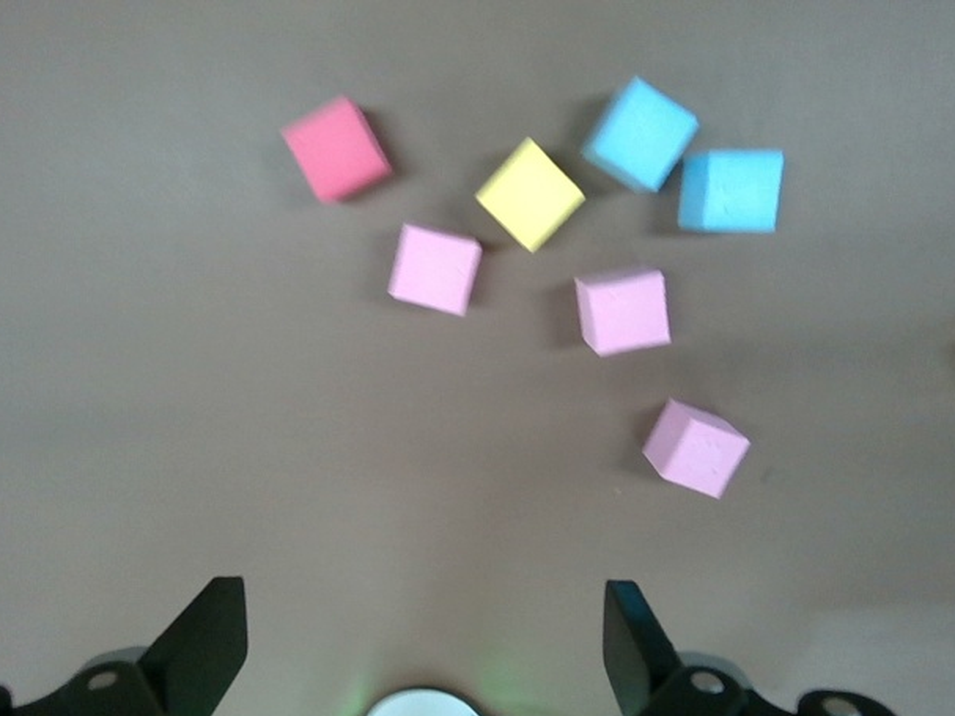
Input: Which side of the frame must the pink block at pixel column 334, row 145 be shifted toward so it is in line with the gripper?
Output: right
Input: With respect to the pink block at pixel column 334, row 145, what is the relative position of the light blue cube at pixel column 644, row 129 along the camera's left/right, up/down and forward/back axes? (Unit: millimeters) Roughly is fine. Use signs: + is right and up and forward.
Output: (245, 11, -3)
